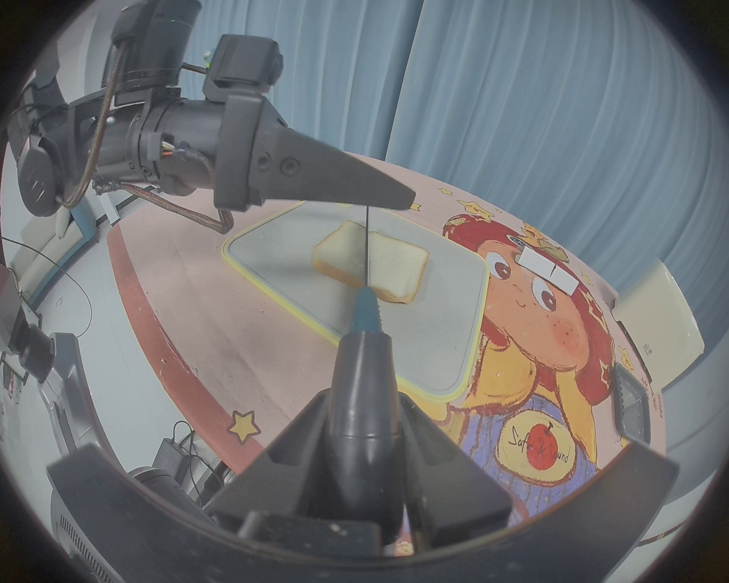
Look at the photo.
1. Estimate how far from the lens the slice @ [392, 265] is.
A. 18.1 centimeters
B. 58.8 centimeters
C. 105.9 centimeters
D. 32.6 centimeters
A
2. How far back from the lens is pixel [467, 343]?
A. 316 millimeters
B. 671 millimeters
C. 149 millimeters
C
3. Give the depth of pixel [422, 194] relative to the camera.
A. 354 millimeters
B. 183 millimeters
A
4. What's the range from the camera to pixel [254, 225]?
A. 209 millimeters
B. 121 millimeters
A
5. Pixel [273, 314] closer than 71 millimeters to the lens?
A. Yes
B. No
B
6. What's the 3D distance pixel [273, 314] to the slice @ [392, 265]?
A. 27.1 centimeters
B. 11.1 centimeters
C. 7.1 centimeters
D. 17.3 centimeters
B
